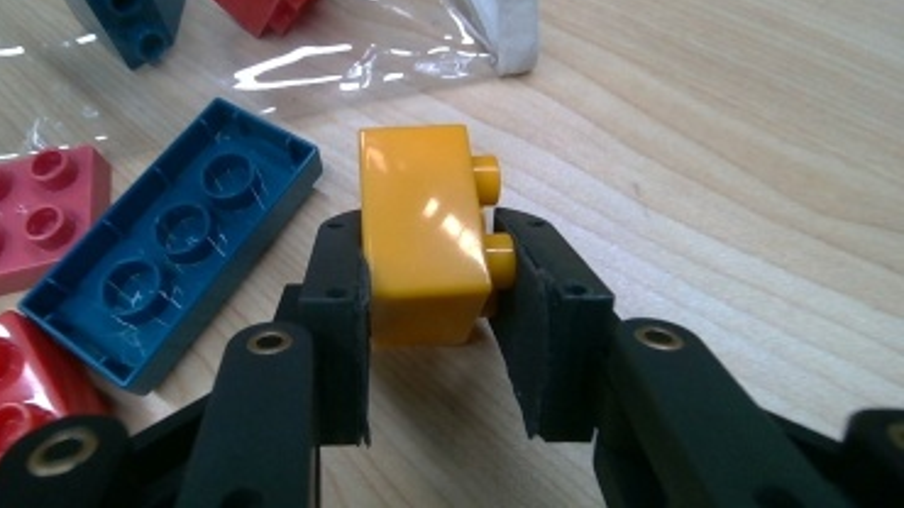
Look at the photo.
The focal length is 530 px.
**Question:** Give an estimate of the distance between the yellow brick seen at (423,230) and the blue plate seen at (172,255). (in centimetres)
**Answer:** 6.1

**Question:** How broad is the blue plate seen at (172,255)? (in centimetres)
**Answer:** 3.3

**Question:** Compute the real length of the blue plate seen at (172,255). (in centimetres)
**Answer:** 6.3

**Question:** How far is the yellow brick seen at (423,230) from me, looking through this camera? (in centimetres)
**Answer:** 8.2

